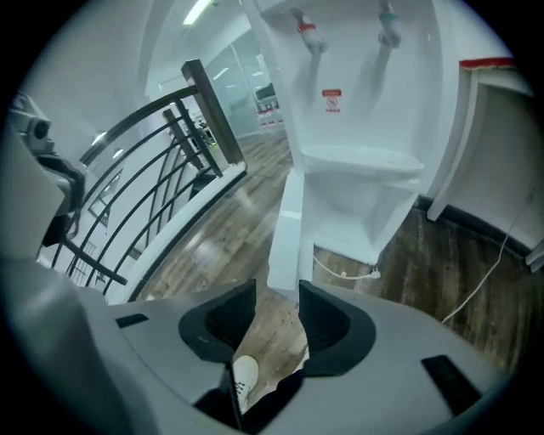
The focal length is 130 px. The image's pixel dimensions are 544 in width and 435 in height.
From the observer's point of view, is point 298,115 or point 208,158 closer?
point 298,115

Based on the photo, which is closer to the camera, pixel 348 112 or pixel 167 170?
pixel 348 112

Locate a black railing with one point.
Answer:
[158, 158]

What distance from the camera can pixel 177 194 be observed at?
1001 mm

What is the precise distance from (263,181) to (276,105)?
2.230m

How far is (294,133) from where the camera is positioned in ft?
0.773

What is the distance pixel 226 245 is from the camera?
77.4cm

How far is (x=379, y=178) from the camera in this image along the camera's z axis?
0.620 feet

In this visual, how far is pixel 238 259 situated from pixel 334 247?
1.606ft

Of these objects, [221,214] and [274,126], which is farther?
[274,126]

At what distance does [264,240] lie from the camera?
707 millimetres

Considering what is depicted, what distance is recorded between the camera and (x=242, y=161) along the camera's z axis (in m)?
1.401

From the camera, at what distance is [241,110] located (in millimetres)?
2635

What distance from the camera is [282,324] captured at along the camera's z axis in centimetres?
41.8

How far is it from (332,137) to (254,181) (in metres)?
1.043

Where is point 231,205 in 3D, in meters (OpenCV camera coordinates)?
(-0.361, -0.134, 1.047)

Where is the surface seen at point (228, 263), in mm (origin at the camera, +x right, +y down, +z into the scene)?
(-259, 239, 678)

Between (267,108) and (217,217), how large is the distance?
2749 millimetres
